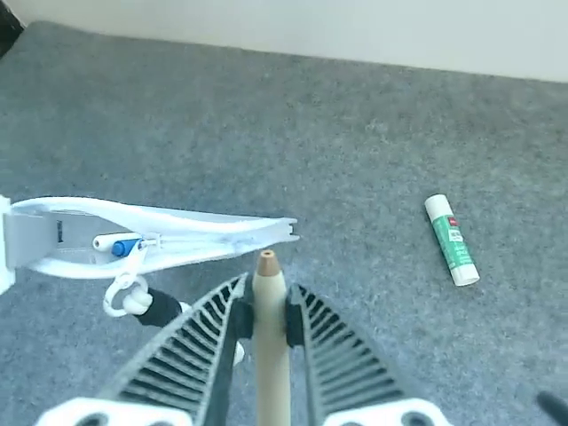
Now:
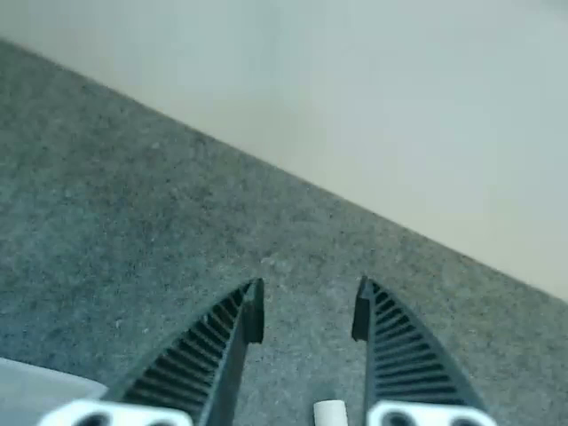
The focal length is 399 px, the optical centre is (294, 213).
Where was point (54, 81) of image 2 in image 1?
[183, 54]
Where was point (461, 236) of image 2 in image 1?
[522, 63]
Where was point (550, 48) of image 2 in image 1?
out of view
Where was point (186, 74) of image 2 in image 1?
[273, 12]
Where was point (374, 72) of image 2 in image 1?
out of view
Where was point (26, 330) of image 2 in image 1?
[235, 205]
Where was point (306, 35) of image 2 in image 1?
out of view
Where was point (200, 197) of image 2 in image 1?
[308, 100]
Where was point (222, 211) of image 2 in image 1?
[326, 104]
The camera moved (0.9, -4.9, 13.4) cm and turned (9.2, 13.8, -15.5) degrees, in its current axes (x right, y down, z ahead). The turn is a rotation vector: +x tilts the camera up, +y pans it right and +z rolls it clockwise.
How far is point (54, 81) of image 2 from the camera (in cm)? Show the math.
Match in image 1: (183, 54)
Lens distortion: small
Without the rotation = (183, 54) rotated by (-9.2, -13.8, 15.5) degrees = (123, 76)
Parallax in x = 123 - 54 = 69 px
Pixels from centre = 123 - 294 = -171 px
Depth = (focal length × move right - pixels from centre × move ahead) / parallax = (399 × 0.9 - (-171) × 13.4) / 69 = (359.1 - (-2291.4)) / 69 = 2650.5 / 69 = 38.4 cm
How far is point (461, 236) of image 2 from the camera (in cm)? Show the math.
Match in image 1: (522, 63)
Lens distortion: small
Without the rotation = (522, 63) rotated by (-9.2, -13.8, 15.5) degrees = (422, 188)
Parallax in y = 188 - 236 = -48 px
Pixels from centre = 188 - 213 = -25 px
Depth = (focal length × move down - pixels from centre × move ahead) / parallax = (399 × (-4.9) - (-25) × 13.4) / (-48) = (-1955.1 - (-335)) / (-48) = -1620.1 / (-48) = 33.8 cm
